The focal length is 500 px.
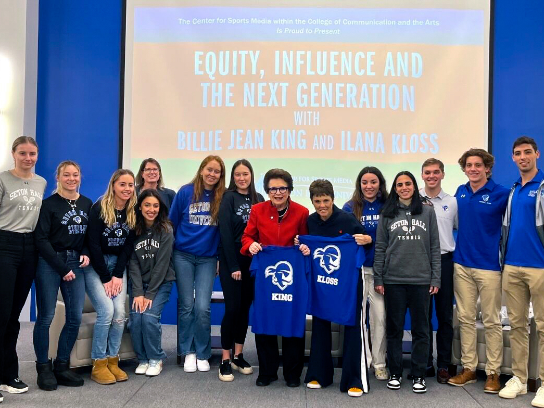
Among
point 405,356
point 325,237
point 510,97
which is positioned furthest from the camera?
point 510,97

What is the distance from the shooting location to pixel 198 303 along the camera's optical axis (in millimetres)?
3648

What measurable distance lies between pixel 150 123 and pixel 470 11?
353 centimetres

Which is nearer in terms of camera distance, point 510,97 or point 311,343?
point 311,343

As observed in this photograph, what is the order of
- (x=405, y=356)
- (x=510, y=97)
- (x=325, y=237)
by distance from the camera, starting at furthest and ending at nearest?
1. (x=510, y=97)
2. (x=405, y=356)
3. (x=325, y=237)

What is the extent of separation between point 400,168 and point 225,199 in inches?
91.4

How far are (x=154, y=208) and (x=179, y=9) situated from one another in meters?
2.69

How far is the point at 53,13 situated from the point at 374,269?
14.4 feet

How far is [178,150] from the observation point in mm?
5239

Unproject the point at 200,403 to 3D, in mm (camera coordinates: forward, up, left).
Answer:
(2994, -1201, 429)

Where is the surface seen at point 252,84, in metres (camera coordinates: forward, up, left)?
(5.21, 1.26, 0.21)

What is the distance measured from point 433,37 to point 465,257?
277 cm

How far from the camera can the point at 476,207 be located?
332 cm

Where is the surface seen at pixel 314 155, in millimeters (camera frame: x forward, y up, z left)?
(5154, 501, -439)

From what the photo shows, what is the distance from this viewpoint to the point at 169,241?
3581 millimetres

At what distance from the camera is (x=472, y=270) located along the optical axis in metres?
3.31

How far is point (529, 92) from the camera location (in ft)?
16.7

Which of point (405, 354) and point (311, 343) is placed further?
point (405, 354)

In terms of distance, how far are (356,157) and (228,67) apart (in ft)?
5.39

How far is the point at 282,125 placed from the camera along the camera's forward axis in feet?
17.0

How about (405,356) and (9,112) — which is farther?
(9,112)

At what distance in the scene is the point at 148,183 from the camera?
172 inches

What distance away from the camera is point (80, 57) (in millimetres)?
5335
